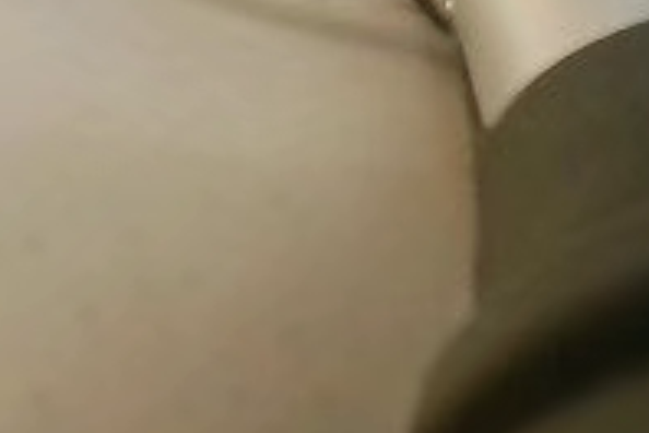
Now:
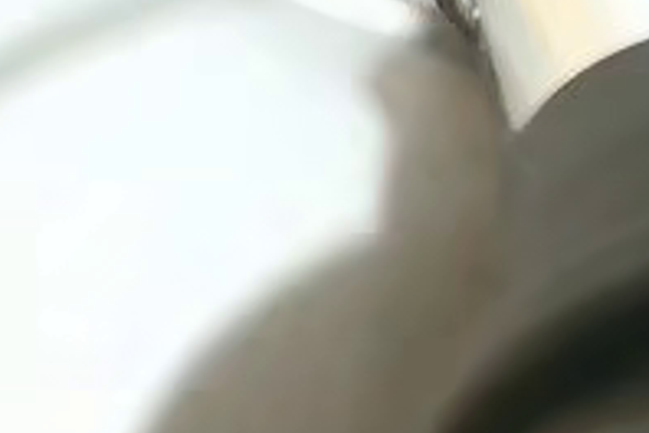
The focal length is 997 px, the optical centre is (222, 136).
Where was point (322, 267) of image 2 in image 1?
moved
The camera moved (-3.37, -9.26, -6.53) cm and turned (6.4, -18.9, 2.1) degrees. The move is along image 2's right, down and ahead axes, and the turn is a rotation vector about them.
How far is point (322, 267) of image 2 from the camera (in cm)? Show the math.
Match in image 1: it moved, so can't triangulate
Estimated depth ≈ 7.9 cm
